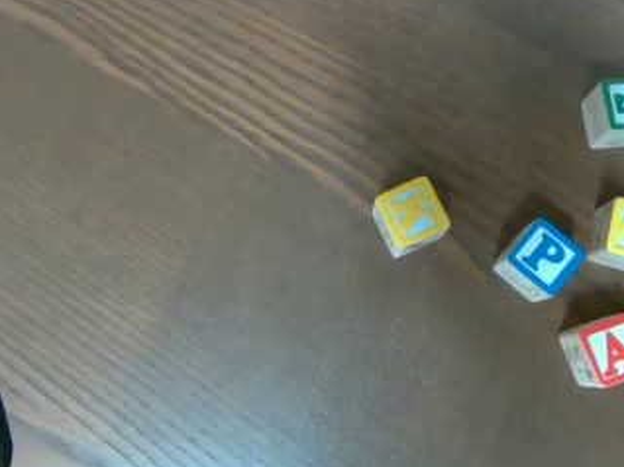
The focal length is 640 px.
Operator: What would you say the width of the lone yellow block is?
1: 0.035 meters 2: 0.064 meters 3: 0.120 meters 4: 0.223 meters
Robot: 1
